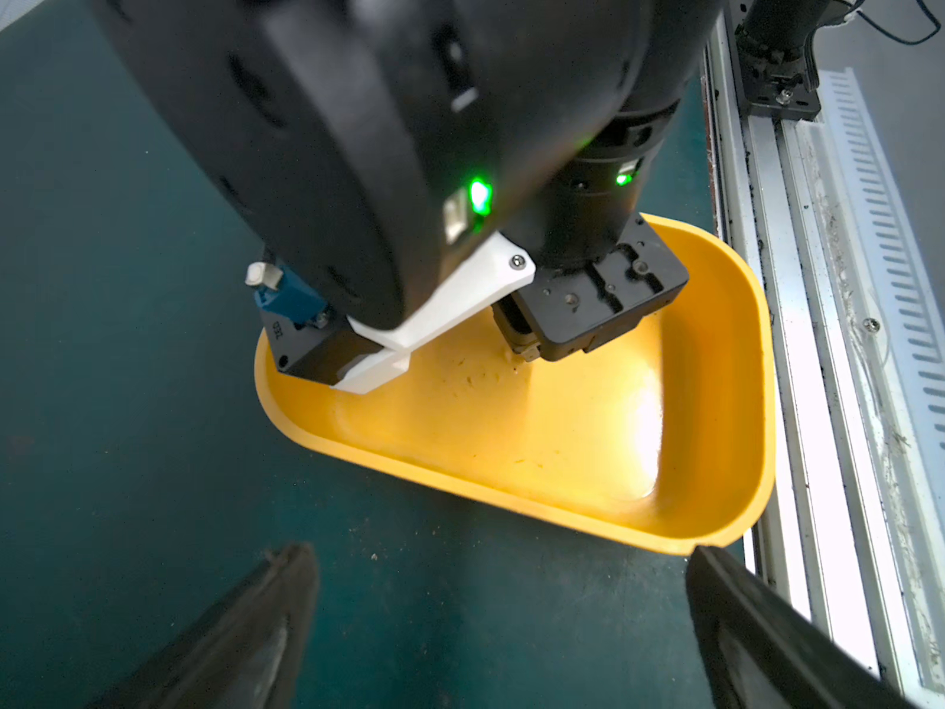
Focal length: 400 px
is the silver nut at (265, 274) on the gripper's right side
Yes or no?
No

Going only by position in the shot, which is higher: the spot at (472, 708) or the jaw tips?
The jaw tips

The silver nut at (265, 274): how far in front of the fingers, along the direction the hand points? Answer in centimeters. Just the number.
5.0

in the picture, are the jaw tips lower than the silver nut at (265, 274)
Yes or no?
Yes

